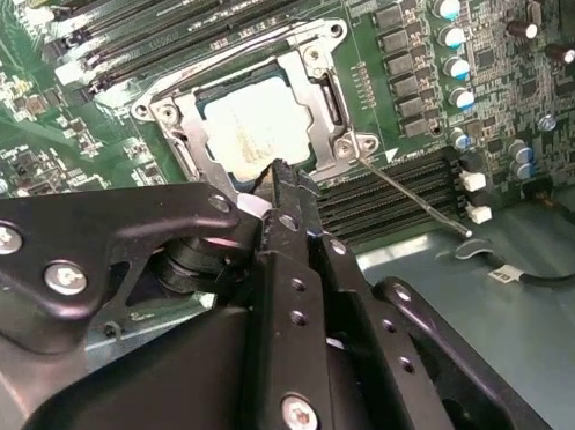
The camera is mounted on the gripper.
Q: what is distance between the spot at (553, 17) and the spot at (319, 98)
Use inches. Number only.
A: 4
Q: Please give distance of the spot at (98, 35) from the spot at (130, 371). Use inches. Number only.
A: 7
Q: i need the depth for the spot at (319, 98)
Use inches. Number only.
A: 8
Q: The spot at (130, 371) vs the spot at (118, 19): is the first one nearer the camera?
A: Yes
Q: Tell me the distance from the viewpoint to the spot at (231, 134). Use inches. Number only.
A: 8
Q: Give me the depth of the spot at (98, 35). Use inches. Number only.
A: 7
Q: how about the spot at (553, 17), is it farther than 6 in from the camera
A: Yes
